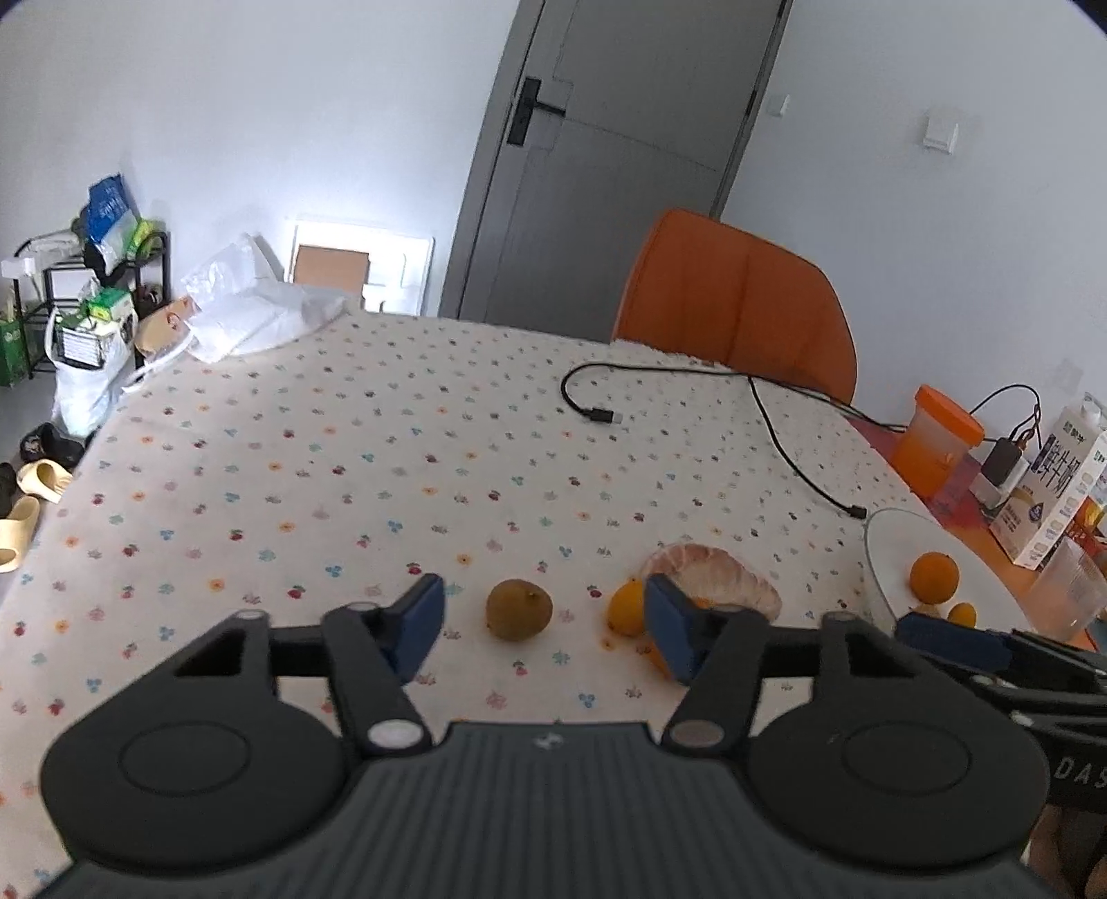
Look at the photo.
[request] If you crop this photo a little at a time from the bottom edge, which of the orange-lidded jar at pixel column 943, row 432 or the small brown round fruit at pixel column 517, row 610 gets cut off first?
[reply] The small brown round fruit
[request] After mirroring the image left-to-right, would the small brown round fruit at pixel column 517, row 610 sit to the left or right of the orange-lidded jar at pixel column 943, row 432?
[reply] Right
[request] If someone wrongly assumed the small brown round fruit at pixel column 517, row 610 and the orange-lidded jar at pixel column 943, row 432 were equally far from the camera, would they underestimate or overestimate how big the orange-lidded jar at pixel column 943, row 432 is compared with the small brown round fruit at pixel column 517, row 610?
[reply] Underestimate
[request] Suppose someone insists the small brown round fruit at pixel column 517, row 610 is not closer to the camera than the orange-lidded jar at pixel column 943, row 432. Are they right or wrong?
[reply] Wrong
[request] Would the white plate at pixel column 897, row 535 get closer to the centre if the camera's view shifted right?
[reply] Yes
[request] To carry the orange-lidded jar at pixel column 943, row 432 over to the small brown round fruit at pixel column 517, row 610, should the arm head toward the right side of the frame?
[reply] No
